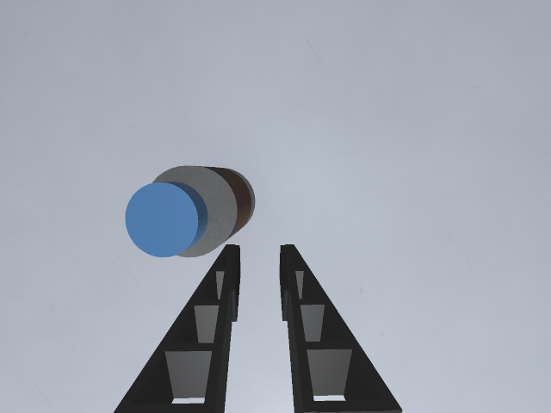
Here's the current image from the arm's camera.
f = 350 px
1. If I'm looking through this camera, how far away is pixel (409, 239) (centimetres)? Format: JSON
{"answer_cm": 22.5}
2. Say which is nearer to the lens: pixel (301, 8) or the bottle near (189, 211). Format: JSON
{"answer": "bottle near (189, 211)"}
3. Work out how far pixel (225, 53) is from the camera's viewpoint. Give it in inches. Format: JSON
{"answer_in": 8.9}
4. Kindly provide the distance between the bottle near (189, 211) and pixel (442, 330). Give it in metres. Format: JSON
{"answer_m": 0.185}
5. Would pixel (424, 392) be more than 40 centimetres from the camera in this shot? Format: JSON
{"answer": false}
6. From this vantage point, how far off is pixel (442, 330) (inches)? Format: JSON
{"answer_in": 9.0}
